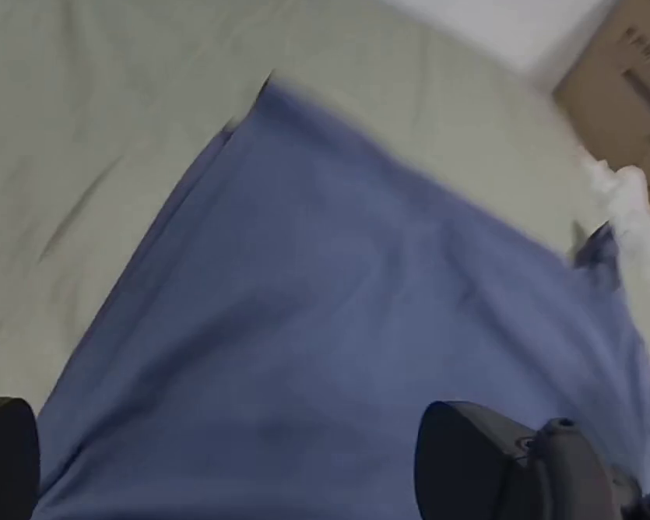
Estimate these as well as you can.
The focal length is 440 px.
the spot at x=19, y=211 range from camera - 10 inches.
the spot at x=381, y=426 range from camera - 11 inches.
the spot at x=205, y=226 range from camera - 12 inches.
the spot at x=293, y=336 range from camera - 12 inches.
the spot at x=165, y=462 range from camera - 8 inches.
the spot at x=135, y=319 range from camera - 10 inches.
